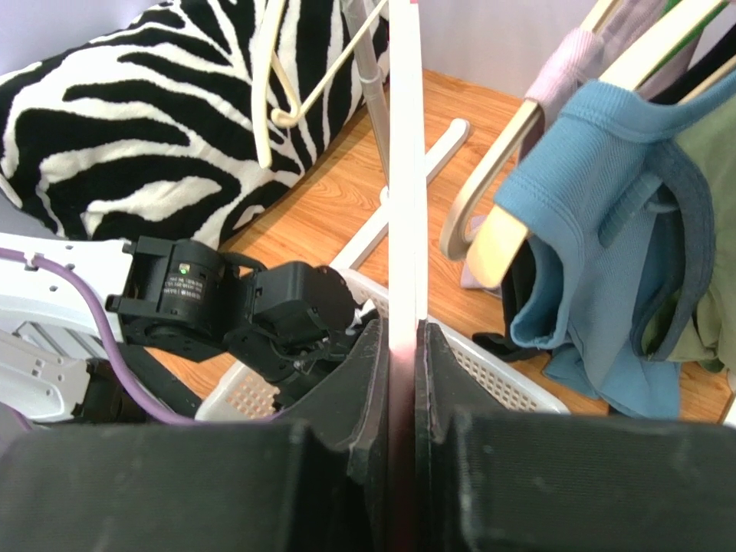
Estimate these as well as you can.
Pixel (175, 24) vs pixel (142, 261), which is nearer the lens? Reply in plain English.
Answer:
Closer: pixel (142, 261)
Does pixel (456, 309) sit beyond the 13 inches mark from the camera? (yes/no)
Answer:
Yes
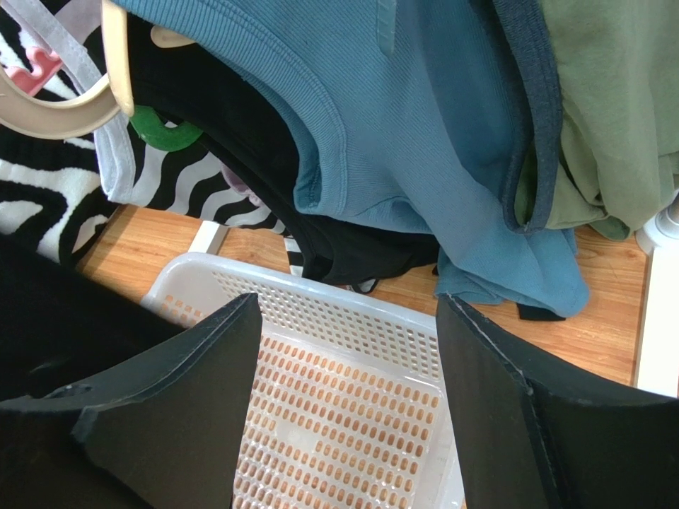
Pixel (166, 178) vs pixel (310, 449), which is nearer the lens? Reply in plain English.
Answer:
Closer: pixel (166, 178)
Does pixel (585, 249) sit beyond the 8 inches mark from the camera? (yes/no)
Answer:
Yes
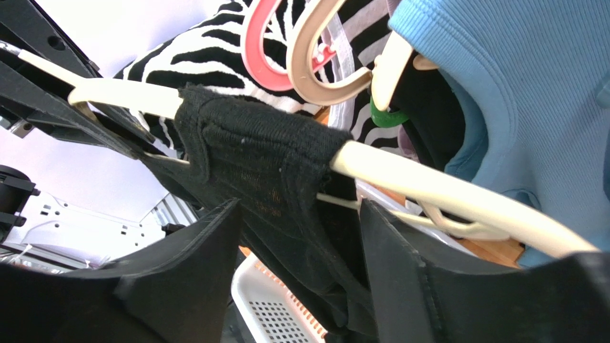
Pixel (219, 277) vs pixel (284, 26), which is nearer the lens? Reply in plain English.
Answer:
Closer: pixel (219, 277)
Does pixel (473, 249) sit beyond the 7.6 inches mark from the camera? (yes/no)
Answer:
Yes
